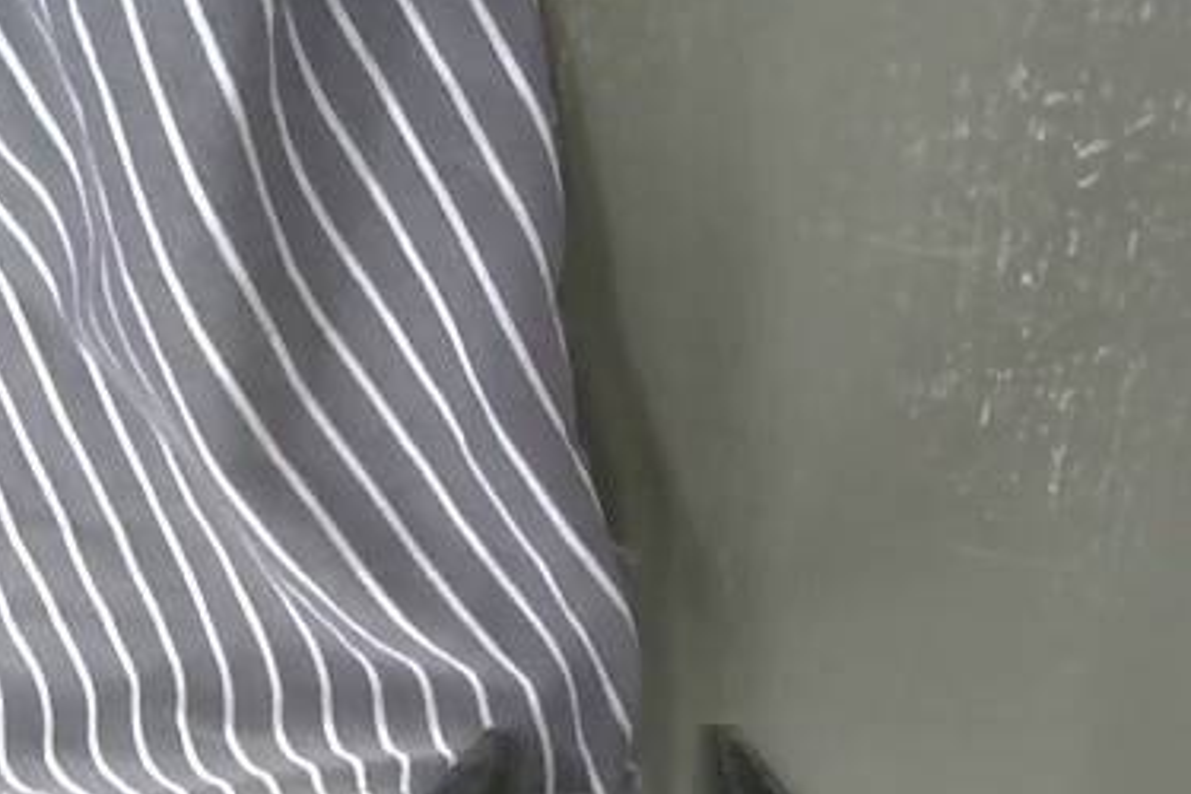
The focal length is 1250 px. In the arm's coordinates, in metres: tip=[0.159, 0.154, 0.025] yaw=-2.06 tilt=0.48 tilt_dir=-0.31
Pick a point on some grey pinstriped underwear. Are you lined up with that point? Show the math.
Grey pinstriped underwear: pixel (109, 493)
Where the gripper would land: (620, 699)
Error right in the picture ~ -0.064 m
Error up in the picture ~ 0.026 m
Picture right, in the arm's axes = (cos(yaw), sin(yaw)) = (cos(-2.06), sin(-2.06)) = (-0.470, -0.883)
Picture up, in the arm's axes = (-sin(yaw), cos(yaw)) = (0.883, -0.470)
Move = error right * picture right + error up * picture up = -0.064 * (-0.470, -0.883) + 0.026 * (0.883, -0.470) = (0.053, 0.044) m
New position = tip + move = (0.159, 0.154) + (0.053, 0.044) = (0.212, 0.198) m
Length of the move = sqrt(0.053**2 + 0.044**2) = 0.069 m
Lined up (within 0.02 m)? 0.069 >= 0.02, so no
